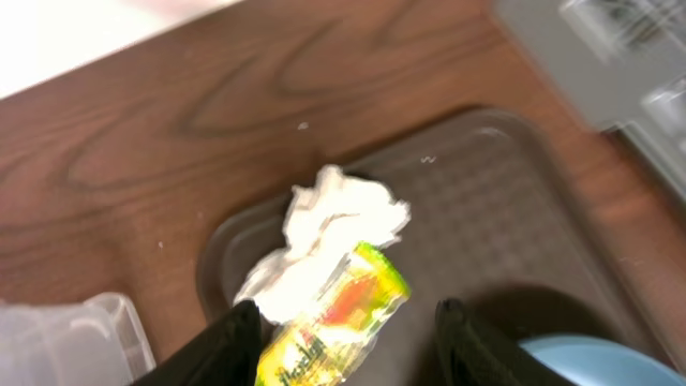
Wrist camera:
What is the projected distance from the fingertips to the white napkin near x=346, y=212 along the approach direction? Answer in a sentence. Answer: In the gripper's forward direction, the gap from the tips to the white napkin measures 15.1 centimeters.
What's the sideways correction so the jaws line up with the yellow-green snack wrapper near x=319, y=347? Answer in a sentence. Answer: Centering the tool tip on the yellow-green snack wrapper calls for a sideways translation of 1.7 centimeters left.
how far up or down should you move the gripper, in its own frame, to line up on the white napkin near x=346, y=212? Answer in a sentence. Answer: The up/down offset of the white napkin near x=346, y=212 from the tool axis, in the end effector's frame, is 5.2 centimeters down.
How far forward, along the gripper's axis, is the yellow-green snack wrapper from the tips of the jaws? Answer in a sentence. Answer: Along the gripper's pointing direction, the yellow-green snack wrapper lies ahead of the fingertips by 10.2 centimeters.
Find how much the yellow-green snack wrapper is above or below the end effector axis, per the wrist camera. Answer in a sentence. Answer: The gripper's vertical error to the yellow-green snack wrapper, expressed in its own frame, is 13.4 centimeters down.
